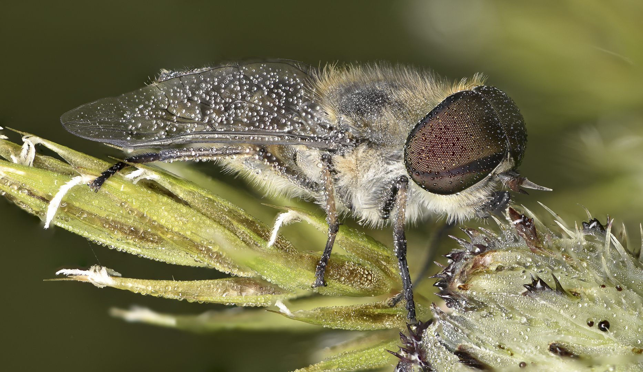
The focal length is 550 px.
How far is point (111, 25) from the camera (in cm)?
2.3
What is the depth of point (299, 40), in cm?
2.4
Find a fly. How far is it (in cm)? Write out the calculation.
Pixel: (331, 137)
Edges: (65, 114), (539, 187)
Apparent size = √((539 − 65)² + (187 − 114)²) = 480 px
Actual size ≈ 1.7 cm
Distance = focal length × actual size / apparent size = 550 × 1.7 / 480 = 1.9 cm
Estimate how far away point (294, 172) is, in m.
0.020
